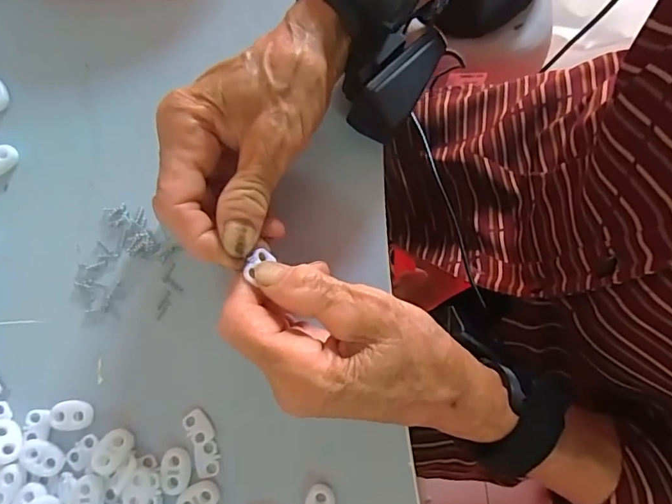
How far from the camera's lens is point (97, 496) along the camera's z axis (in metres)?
0.24

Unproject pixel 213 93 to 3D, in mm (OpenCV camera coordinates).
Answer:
(-55, -71, 215)

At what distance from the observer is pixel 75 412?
0.25 metres

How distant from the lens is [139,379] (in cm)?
25.9

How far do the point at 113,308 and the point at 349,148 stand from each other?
6.34 inches

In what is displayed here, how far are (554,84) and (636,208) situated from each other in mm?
206

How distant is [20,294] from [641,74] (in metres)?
0.35

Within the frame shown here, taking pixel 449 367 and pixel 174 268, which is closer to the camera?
pixel 449 367

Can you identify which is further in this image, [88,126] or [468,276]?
[468,276]

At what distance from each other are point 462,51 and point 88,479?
0.75m

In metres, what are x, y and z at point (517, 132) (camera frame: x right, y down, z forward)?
(0.157, -0.103, 0.412)

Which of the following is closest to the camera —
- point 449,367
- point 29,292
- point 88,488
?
point 449,367

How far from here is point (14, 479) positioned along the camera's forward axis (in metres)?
0.24

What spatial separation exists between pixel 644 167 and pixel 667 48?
0.182 ft

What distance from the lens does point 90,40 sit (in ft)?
0.99

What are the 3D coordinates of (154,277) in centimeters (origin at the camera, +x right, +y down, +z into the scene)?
(-10.2, 1.4, 26.9)

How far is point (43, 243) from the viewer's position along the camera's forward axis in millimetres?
276

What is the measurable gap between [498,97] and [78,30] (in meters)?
0.34

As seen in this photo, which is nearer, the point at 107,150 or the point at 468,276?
the point at 107,150

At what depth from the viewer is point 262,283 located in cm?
21.3

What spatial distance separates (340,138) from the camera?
0.906 feet

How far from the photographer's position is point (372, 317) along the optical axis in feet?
0.65

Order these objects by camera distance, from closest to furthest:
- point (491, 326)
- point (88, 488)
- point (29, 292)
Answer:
1. point (88, 488)
2. point (29, 292)
3. point (491, 326)
